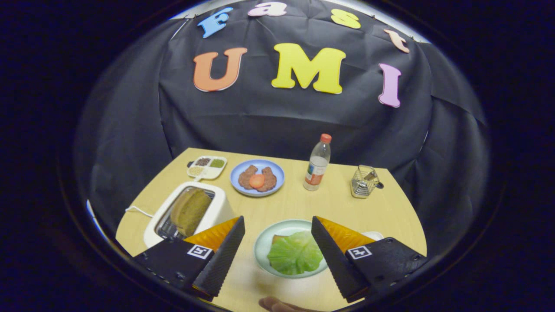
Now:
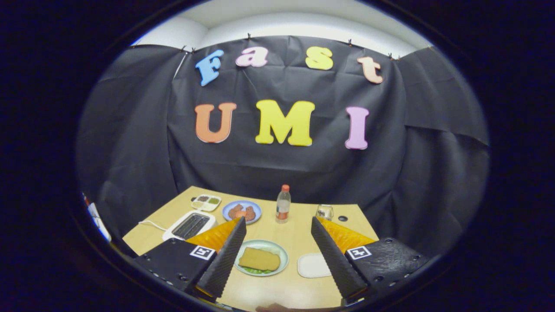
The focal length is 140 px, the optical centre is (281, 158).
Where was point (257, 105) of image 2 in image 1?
[275, 47]
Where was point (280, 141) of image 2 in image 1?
[303, 86]
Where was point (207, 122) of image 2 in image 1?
[208, 70]
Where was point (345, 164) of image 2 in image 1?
[375, 121]
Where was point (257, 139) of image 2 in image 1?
[274, 83]
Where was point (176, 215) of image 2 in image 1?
[167, 190]
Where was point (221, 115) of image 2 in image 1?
[227, 60]
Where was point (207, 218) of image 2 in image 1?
[208, 191]
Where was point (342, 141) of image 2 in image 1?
[375, 94]
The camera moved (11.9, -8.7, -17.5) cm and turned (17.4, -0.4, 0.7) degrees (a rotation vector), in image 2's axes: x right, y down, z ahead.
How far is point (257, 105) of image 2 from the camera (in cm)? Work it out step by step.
Match in image 1: (275, 47)
Lens distortion: too large to triangulate
Depth by eye ≈ 81.8 cm
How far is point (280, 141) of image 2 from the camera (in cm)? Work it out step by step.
Match in image 1: (303, 86)
Lens distortion: too large to triangulate
Depth by eye ≈ 86.1 cm
